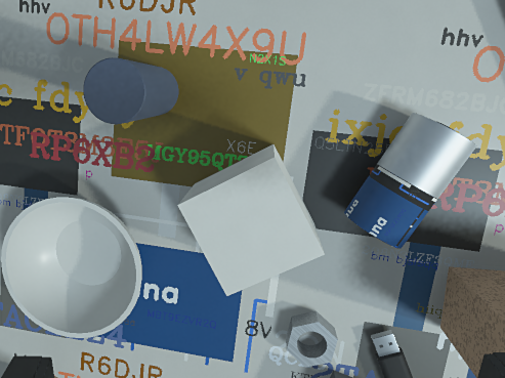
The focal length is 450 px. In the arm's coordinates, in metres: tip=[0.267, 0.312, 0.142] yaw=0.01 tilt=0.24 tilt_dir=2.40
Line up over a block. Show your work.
Block: at (251, 221)
Where the gripper would land: (267, 232)
Error right in the image: about -0.008 m
Error up in the image: about 0.005 m
Image right, in the arm's axes = (cos(yaw), sin(yaw)) = (cos(0.01), sin(0.01)) = (1.000, 0.010)
Image up, in the arm's axes = (-sin(yaw), cos(yaw)) = (-0.010, 1.000)
Move = error right * image right + error up * image up = -0.008 * (1.000, 0.010) + 0.005 * (-0.010, 1.000) = (-0.008, 0.005) m
Target = tip + move = (0.267, 0.312) + (-0.008, 0.005) = (0.259, 0.317) m
Length of the move = sqrt((-0.008)^2 + 0.005^2) = 0.009 m
Lined up before moving (within 0.02 m)? 0.009 < 0.02, so yes
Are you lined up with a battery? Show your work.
Battery: at (409, 179)
Where the gripper would land: (267, 232)
Error right in the image: about 0.065 m
Error up in the image: about 0.023 m
Image right, in the arm's axes = (cos(yaw), sin(yaw)) = (cos(0.01), sin(0.01)) = (1.000, 0.010)
Image up, in the arm's axes = (-sin(yaw), cos(yaw)) = (-0.010, 1.000)
Move = error right * image right + error up * image up = 0.065 * (1.000, 0.010) + 0.023 * (-0.010, 1.000) = (0.065, 0.024) m
Target = tip + move = (0.267, 0.312) + (0.065, 0.024) = (0.332, 0.336) m
Length of the move = sqrt(0.065^2 + 0.024^2) = 0.069 m
Lined up (within 0.02 m)? 0.069 >= 0.02, so no
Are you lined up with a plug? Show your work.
Plug: at (397, 375)
Where the gripper would land: (267, 232)
Error right in the image: about 0.075 m
Error up in the image: about -0.094 m
Image right, in the arm's axes = (cos(yaw), sin(yaw)) = (cos(0.01), sin(0.01)) = (1.000, 0.010)
Image up, in the arm's axes = (-sin(yaw), cos(yaw)) = (-0.010, 1.000)
Move = error right * image right + error up * image up = 0.075 * (1.000, 0.010) + (-0.094) * (-0.010, 1.000) = (0.076, -0.093) m
Target = tip + move = (0.267, 0.312) + (0.076, -0.093) = (0.343, 0.219) m
Length of the move = sqrt(0.076^2 + (-0.093)^2) = 0.120 m
Lined up (within 0.02 m)? 0.120 >= 0.02, so no
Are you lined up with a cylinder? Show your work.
Cylinder: at (128, 90)
Where the gripper would land: (267, 232)
Error right in the image: about -0.059 m
Error up in the image: about 0.066 m
Image right, in the arm's axes = (cos(yaw), sin(yaw)) = (cos(0.01), sin(0.01)) = (1.000, 0.010)
Image up, in the arm's axes = (-sin(yaw), cos(yaw)) = (-0.010, 1.000)
Move = error right * image right + error up * image up = -0.059 * (1.000, 0.010) + 0.066 * (-0.010, 1.000) = (-0.060, 0.065) m
Target = tip + move = (0.267, 0.312) + (-0.060, 0.065) = (0.207, 0.377) m
Length of the move = sqrt((-0.060)^2 + 0.065^2) = 0.088 m
Lined up (within 0.02 m)? 0.088 >= 0.02, so no
